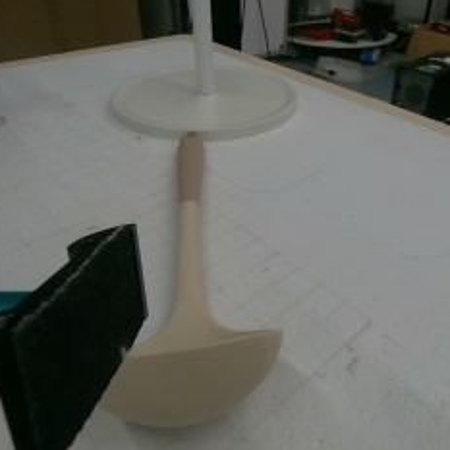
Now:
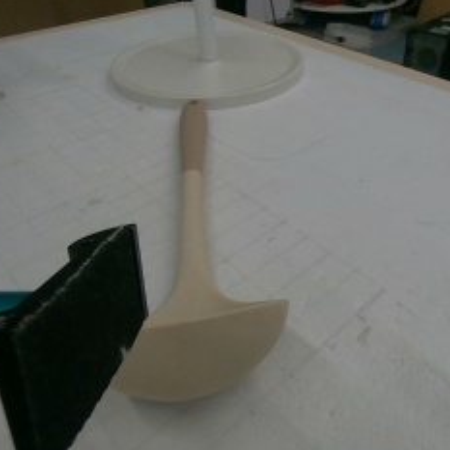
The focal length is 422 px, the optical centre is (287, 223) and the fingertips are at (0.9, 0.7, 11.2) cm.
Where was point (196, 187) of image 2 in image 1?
[192, 217]
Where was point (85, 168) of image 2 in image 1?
[84, 195]
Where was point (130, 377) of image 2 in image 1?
[125, 401]
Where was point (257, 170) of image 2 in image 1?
[252, 202]
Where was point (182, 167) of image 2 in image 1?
[179, 196]
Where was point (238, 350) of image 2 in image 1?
[232, 378]
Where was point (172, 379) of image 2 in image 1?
[170, 405]
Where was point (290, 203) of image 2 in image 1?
[283, 235]
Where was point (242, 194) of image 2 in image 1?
[237, 224]
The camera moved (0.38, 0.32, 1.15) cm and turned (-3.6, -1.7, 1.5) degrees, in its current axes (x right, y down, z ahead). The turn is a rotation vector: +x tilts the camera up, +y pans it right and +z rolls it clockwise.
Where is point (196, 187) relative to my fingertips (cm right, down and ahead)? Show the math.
Match in image 1: (192, 217)
Lens distortion: small
With the camera's turn undone = (192, 217) rotated by (3.6, 1.7, -1.5) degrees = (204, 193)
Disparity in x = 204 − 196 = 8 px, too small to triangulate
Estimated depth ≈ 27.6 cm
Right of the camera = (x − centre x) × depth ÷ focal length = (196 − 287) × 27.6 ÷ 422 = -6.0 cm
Down from the camera = (y − centre y) × depth ÷ focal length = (187 − 223) × 27.6 ÷ 422 = -2.4 cm
From the fingertips = (right, down, depth) − fingertips = (-6.0, -2.4, 27.6) − (0.9, 0.7, 11.2) = (-6.9, -3.1, 16.4) cm
Between the fingers? no
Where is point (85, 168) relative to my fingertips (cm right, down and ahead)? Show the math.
Match in image 1: (84, 195)
Lens distortion: small
With the camera's turn undone = (84, 195) rotated by (3.6, 1.7, -1.5) degrees = (97, 174)
Disparity in x = 97 − 85 = 12 px
Pixels from centre = 97 − 287 = -190 px
Depth = (focal length × move right − pixels from centre × move ahead) ÷ disparity = (422 × 0.38 − (-190) × 1.15) ÷ 12 = (160.36 − (-218.5)) ÷ 12 = 378.86 ÷ 12 = 31.6 cm
Right of the camera = (x − centre x) × depth ÷ focal length = (85 − 287) × 31.6 ÷ 422 = -15.1 cm
Down from the camera = (y − centre y) × depth ÷ focal length = (168 − 223) × 31.6 ÷ 422 = -4.1 cm
From the fingertips = (right, down, depth) − fingertips = (-15.1, -4.1, 31.6) − (0.9, 0.7, 11.2) = (-16.0, -4.8, 20.4) cm
Between the fingers? no
